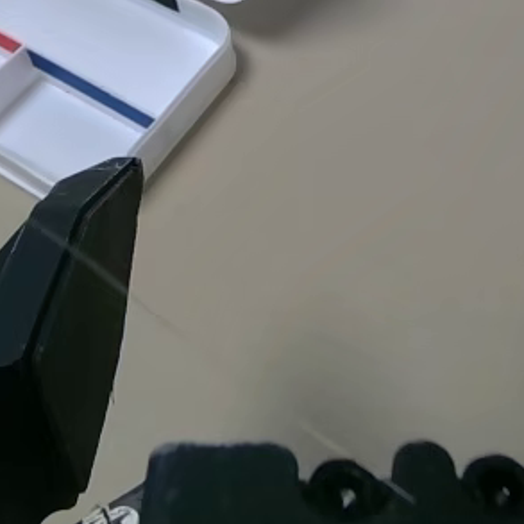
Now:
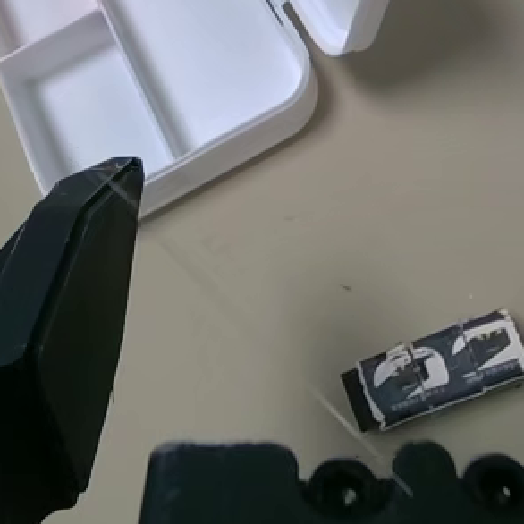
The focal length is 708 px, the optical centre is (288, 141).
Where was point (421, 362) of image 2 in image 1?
[117, 520]
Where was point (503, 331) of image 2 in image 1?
hidden
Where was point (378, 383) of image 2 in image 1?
out of view
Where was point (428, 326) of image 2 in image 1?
[133, 480]
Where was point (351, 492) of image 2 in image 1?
on the gripper
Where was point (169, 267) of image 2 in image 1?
out of view
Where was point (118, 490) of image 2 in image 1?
out of view
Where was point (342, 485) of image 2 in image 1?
on the gripper
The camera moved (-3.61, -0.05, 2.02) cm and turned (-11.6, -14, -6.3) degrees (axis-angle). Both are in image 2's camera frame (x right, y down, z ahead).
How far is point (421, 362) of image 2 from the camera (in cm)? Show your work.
Match in image 1: (117, 520)
Lens distortion: small
Without the rotation = (117, 520) rotated by (11.6, 14, 6.3) degrees = (271, 333)
Parallax in x = 271 - 421 = -150 px
Pixels from centre = 271 - 288 = -17 px
Depth = (focal length * move right - pixels from centre * move ahead) / parallax = (708 * (-3.61) - (-17) * 2.02) / (-150) = (-2555.88 - (-34.34)) / (-150) = -2521.54 / (-150) = 16.8 cm
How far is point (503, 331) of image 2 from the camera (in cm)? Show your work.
Match in image 1: hidden, so can't triangulate
Depth by eye ~ 16.5 cm
